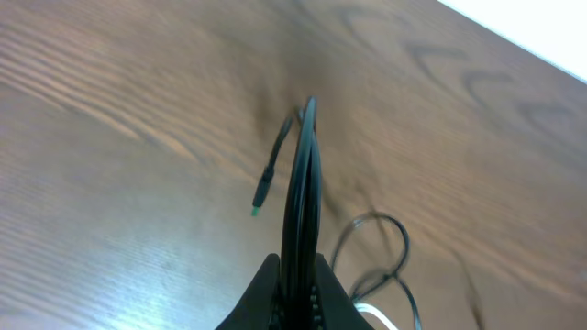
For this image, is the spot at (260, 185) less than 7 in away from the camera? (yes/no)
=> no
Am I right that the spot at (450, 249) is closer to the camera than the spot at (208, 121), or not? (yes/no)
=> no
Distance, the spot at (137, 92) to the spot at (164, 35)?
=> I'd say 2.8 in.
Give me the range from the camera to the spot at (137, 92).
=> Roughly 12.3 in.
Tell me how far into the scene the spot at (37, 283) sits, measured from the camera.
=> That's 10.5 in.
